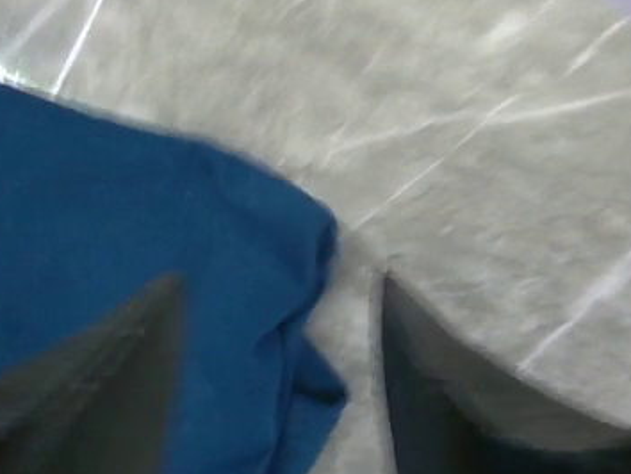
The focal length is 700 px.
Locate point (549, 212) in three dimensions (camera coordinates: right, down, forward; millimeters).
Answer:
(83, -9, 250)

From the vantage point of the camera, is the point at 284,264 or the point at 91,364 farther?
the point at 284,264

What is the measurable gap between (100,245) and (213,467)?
0.267 feet

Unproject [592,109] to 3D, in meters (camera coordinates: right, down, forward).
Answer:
(0.099, -0.046, 0.251)

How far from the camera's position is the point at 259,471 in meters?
0.23

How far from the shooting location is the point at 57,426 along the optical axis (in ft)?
0.25

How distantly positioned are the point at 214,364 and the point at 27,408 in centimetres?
15.4

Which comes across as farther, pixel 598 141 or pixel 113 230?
pixel 598 141

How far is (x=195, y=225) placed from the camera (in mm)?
235

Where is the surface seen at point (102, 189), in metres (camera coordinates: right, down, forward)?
(-0.071, -0.016, 0.231)

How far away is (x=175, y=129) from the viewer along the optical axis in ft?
0.77

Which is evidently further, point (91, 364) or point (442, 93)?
point (442, 93)

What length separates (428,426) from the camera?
0.09 metres

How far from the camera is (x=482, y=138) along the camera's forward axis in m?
0.25

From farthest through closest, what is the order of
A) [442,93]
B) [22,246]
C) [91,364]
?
[442,93], [22,246], [91,364]

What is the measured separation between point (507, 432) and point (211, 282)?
0.17m

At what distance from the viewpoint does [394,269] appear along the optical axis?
0.802ft

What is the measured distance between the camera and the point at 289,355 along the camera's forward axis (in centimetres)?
23.3

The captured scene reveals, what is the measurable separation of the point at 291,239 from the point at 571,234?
100 mm

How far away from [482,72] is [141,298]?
16.5cm

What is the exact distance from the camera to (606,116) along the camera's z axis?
25.2 centimetres

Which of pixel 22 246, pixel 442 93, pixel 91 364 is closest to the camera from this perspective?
pixel 91 364
